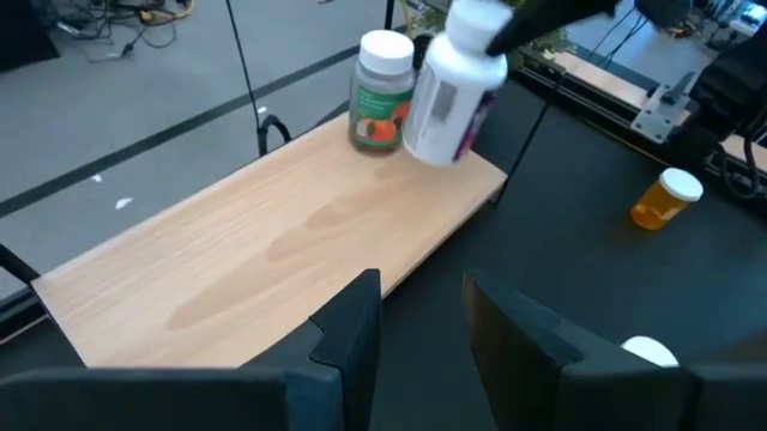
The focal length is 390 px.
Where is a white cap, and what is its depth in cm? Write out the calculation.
Location: (387, 48)
Opposite edges: (361, 48), (413, 56)
Span in pixels = √((413 − 361)² + (56 − 48)²) = 53 px
Physical span ≈ 4.8 cm
Distance from the camera = focal length × physical span ÷ span in pixels = 390 × 4.8 ÷ 53 = 35.3 cm
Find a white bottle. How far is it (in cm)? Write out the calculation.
Location: (461, 78)
Opposite edges: (422, 69), (494, 92)
Span in pixels = √((494 − 422)² + (92 − 69)²) = 76 px
Physical span ≈ 6.0 cm
Distance from the camera = focal length × physical span ÷ span in pixels = 390 × 6.0 ÷ 76 = 30.8 cm
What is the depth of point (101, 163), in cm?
149.6
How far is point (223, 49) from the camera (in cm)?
207.1
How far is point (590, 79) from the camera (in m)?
0.684
